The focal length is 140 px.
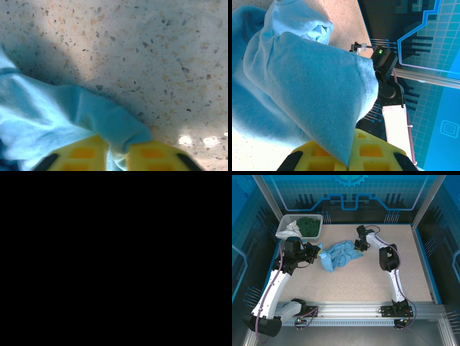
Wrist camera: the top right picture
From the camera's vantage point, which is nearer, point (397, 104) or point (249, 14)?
point (249, 14)

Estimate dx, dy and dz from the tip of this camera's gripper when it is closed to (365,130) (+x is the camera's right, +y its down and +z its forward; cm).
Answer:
(11.8, 24.9, 77.3)

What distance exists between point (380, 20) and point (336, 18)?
0.820ft

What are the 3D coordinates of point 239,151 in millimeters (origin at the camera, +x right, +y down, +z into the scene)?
(-243, 152, 315)

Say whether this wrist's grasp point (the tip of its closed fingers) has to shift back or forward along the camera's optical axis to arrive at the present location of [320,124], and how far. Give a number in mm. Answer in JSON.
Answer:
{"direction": "back", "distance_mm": 20}

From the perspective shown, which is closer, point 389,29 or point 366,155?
point 366,155

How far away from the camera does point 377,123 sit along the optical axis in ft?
2.813

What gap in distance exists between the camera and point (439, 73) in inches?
31.55

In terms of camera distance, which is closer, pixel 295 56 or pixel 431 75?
pixel 295 56

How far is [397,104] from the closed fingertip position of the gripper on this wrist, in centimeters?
28.8

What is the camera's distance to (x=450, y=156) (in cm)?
66.7

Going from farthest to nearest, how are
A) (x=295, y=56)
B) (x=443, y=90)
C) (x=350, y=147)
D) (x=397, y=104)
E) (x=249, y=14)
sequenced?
1. (x=443, y=90)
2. (x=397, y=104)
3. (x=249, y=14)
4. (x=295, y=56)
5. (x=350, y=147)

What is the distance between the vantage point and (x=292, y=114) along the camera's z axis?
79 millimetres

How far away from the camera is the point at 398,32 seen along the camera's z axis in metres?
0.653

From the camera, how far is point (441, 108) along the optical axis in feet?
2.517

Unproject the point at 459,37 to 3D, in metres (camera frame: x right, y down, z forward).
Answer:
(0.455, -0.193, 0.552)

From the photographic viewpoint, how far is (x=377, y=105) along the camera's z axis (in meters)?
0.907

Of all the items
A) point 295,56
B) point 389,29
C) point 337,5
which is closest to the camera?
point 295,56

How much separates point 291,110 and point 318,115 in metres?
0.017

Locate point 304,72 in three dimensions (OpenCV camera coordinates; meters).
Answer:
(-0.026, -0.008, 0.087)

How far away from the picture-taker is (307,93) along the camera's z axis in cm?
8.1

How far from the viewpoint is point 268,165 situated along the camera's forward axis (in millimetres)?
393

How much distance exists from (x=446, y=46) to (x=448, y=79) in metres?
0.266

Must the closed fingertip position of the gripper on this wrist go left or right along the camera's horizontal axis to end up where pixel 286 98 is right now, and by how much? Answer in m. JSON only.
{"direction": "left", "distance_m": 0.037}

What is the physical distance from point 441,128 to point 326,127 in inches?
33.83

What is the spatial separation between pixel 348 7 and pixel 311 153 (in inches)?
22.14

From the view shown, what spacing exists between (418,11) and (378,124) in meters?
0.623
